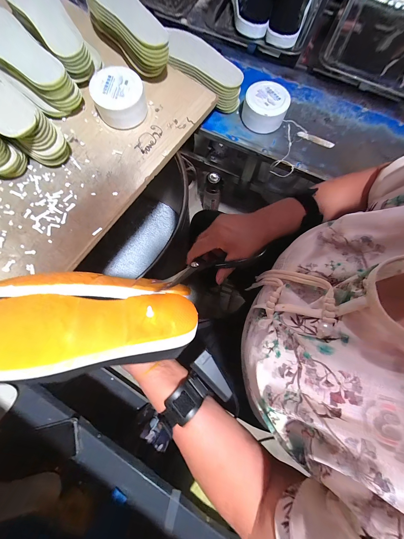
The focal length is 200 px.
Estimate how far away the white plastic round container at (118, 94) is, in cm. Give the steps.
Opposite edges: (118, 66), (118, 129)
Actual size ≈ 13.5 cm
Size in pixels = 129 − 66 = 63 px
Depth = focal length × actual size ÷ size in pixels = 200 × 13.5 ÷ 63 = 42.9 cm
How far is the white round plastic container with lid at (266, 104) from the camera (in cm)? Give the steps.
Opposite edges: (265, 80), (265, 134)
Actual size ≈ 13.0 cm
Size in pixels = 134 − 80 = 54 px
Depth = focal length × actual size ÷ size in pixels = 200 × 13.0 ÷ 54 = 48.1 cm
